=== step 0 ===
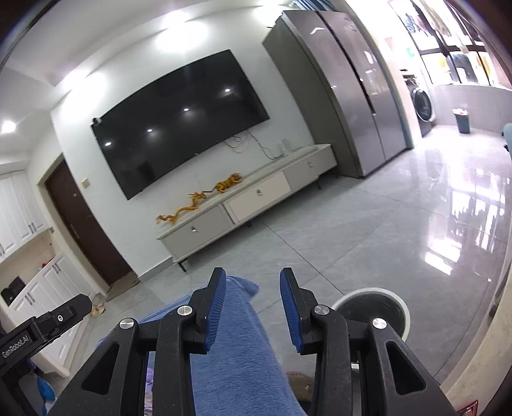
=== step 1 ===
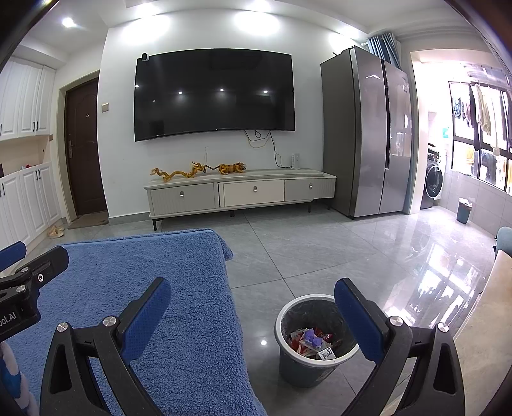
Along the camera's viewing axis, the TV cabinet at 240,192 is 170 cm out.
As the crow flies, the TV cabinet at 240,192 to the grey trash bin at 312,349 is 142 cm.
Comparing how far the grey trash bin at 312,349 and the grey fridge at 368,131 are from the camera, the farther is the grey fridge.
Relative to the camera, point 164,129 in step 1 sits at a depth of 150 cm.
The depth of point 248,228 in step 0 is 184 cm.
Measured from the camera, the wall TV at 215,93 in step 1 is 149 cm away.
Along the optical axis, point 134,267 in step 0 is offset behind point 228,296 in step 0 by 137 cm.
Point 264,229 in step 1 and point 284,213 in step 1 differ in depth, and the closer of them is point 264,229 in step 1.
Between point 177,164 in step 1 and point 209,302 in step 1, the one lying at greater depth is point 177,164 in step 1.
